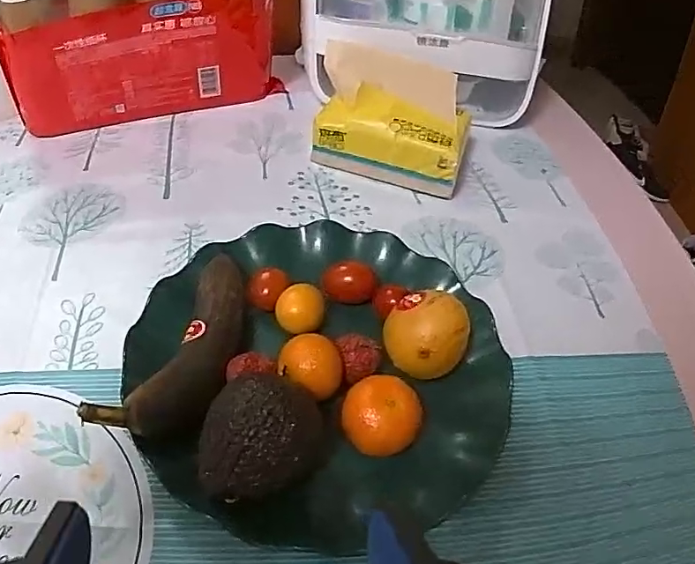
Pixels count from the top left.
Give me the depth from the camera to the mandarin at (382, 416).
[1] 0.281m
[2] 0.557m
[1]
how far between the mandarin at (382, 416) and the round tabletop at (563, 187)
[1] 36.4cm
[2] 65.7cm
[1]
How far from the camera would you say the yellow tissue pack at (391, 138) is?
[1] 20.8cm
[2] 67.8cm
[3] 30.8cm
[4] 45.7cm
[4]
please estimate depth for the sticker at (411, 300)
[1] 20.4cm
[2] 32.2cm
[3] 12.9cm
[2]
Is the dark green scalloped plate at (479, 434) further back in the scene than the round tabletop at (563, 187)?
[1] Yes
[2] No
[2]
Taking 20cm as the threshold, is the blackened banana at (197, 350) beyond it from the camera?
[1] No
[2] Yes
[2]
